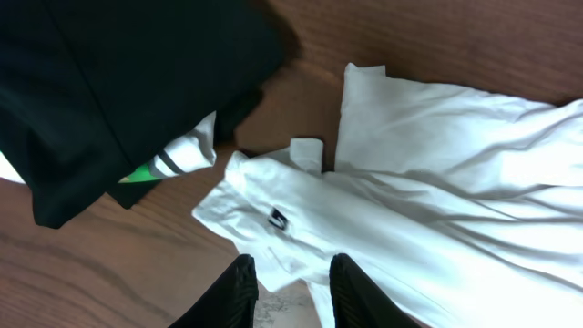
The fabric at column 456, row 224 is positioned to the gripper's right.
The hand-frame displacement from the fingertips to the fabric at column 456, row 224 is 5.3 inches to the right, 3.1 inches down and 5.0 inches forward.
